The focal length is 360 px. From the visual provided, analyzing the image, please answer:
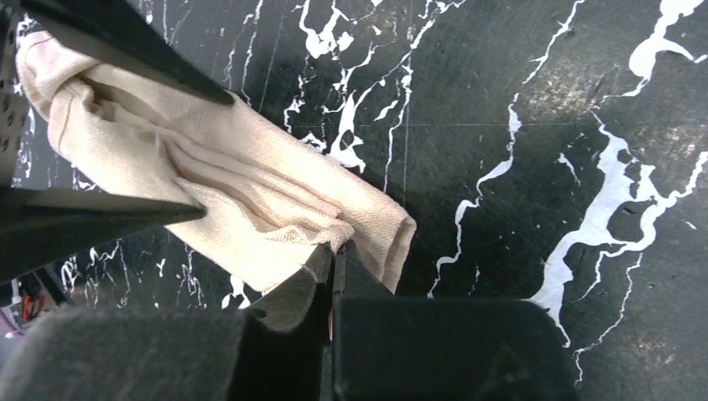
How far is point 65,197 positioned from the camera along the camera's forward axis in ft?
0.463

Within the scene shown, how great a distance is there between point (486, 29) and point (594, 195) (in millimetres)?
66

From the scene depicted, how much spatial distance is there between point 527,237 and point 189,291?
21.3 cm

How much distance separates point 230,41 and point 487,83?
0.441 ft

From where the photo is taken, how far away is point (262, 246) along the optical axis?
0.168 m

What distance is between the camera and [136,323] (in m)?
0.032

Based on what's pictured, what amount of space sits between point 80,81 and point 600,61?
0.263 metres

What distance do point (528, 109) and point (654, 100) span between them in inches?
1.30

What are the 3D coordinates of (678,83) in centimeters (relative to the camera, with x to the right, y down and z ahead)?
(9.1, -3.4, 10.0)

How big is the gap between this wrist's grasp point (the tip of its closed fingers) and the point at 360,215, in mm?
17

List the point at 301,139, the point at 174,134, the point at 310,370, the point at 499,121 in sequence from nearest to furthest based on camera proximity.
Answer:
the point at 310,370 → the point at 499,121 → the point at 301,139 → the point at 174,134

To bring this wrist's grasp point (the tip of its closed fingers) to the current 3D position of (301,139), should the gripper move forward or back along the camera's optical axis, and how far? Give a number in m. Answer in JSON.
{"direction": "forward", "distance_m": 0.024}

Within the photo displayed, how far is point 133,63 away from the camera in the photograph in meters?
0.142

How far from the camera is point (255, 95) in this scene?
0.608 feet

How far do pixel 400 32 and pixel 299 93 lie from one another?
0.181ft

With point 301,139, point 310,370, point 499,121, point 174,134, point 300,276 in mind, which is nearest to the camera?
point 310,370

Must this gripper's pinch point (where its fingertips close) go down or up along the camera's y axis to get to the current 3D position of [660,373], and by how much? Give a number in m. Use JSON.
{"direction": "down", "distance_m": 0.035}

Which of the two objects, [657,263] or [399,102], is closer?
[657,263]

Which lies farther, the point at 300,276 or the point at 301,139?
the point at 301,139

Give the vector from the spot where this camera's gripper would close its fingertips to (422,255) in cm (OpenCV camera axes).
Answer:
(3.6, 0.3, 0.0)

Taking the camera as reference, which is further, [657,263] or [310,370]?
[657,263]

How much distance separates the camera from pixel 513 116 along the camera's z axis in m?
0.124

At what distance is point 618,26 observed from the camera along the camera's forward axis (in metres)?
0.105

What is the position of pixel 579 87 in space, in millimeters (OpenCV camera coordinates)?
(71, -37, 113)

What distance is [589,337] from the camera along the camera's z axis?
12.1 centimetres

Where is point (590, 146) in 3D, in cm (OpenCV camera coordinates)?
(7.4, -1.8, 11.3)

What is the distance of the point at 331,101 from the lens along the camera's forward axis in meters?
0.161
